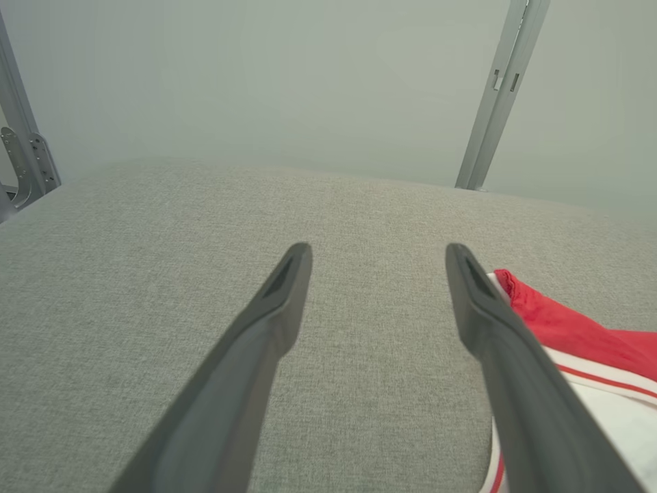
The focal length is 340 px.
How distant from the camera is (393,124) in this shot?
661 millimetres

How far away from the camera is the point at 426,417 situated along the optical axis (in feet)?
0.627

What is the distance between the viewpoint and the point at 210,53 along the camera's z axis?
2.008 ft

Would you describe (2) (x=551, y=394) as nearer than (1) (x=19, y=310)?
Yes

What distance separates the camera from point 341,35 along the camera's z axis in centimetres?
57.4

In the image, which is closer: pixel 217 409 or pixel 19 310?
pixel 217 409

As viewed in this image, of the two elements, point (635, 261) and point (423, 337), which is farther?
point (635, 261)

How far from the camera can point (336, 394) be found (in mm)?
199

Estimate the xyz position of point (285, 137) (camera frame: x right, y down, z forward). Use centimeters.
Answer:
(-8.9, -22.8, 70.0)

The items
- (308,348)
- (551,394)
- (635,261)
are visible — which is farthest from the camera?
(635,261)

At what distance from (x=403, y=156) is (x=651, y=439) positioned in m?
0.613

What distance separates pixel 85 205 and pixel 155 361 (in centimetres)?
21.2

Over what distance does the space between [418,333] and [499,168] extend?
0.595m

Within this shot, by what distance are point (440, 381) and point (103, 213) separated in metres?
0.326

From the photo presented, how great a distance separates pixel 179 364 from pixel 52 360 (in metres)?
0.073

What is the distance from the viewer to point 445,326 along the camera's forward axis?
239 millimetres

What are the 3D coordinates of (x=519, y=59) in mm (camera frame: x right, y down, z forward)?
(348, -345, 556)

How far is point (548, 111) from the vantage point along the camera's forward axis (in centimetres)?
59.9

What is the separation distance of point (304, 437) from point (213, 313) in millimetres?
104

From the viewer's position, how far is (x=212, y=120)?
2.271 ft

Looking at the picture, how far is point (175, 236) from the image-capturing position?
303mm

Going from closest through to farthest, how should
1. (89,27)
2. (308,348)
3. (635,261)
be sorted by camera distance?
1. (308,348)
2. (635,261)
3. (89,27)

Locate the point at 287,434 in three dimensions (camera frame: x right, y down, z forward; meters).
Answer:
(-0.022, 0.100, 0.183)
